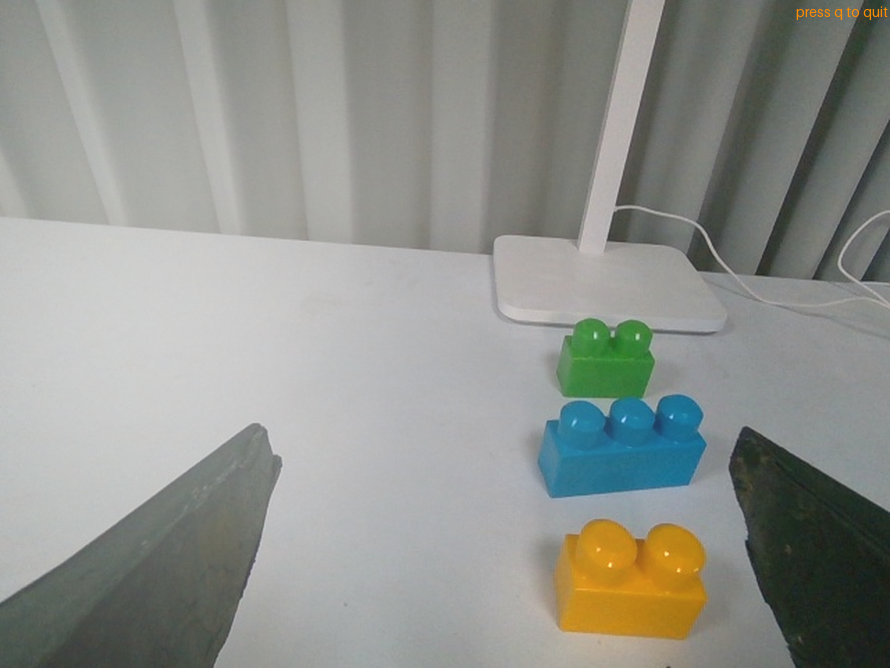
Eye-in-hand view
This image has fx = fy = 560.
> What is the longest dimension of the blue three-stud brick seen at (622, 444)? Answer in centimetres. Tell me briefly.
About 9.9cm.
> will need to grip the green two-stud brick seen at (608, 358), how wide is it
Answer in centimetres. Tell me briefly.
6.7cm wide.
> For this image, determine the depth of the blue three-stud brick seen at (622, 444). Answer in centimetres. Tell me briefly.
It's about 33.0cm away.
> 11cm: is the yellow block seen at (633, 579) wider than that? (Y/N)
N.
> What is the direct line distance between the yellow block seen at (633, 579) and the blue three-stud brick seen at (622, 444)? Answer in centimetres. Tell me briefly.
Roughly 9.2cm.
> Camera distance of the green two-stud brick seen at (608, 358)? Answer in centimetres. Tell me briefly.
Somewhere near 40.5cm.
